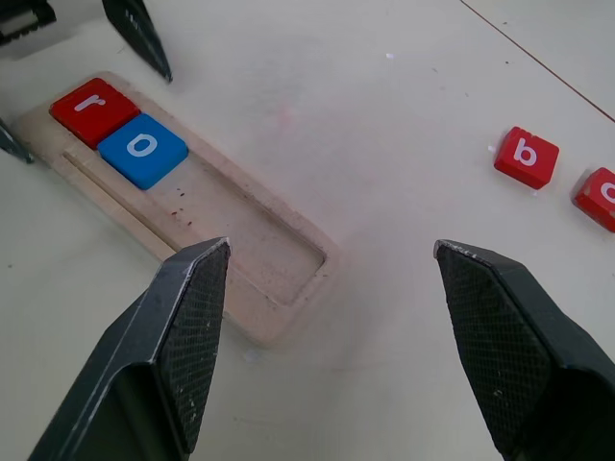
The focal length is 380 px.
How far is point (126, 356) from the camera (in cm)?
5.8
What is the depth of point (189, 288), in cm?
7.2
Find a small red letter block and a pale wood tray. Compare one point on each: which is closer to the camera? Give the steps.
Small red letter block: at (526, 157), depth ≈ 21.0 cm
Pale wood tray: at (284, 259), depth ≈ 17.3 cm
Comparison: 17.3 < 21.0
Closer to the camera: pale wood tray
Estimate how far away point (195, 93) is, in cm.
21.0
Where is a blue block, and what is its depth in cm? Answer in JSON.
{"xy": [144, 151], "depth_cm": 18.6}
